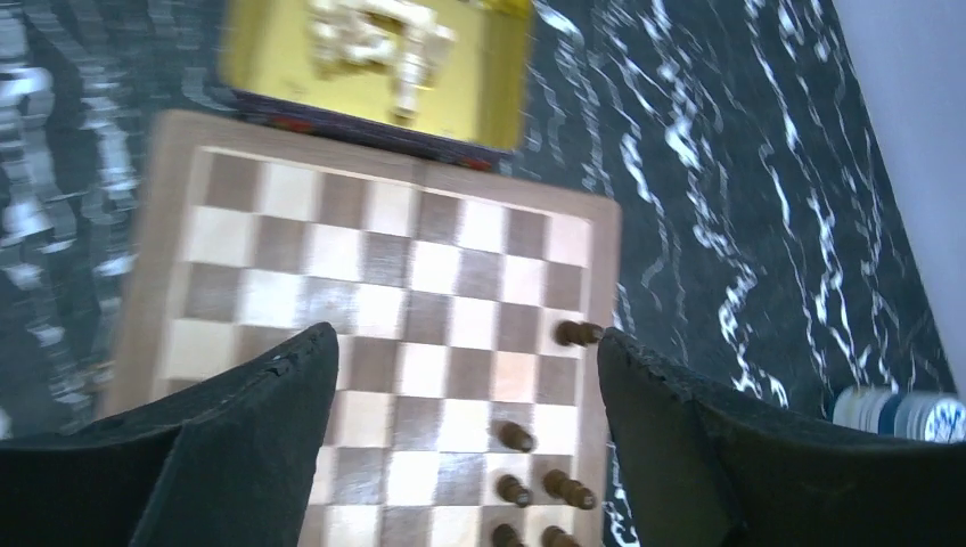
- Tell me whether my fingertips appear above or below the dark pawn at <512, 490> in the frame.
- Above.
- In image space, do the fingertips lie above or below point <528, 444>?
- Above.
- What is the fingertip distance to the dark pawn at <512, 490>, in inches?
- 6.9 in.
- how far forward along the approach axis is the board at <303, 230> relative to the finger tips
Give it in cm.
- 11.7 cm.
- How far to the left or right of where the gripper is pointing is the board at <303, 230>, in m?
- Left: 0.094 m.
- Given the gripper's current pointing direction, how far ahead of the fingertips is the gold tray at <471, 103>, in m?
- 0.230 m.
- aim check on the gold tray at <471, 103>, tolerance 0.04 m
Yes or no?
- No.
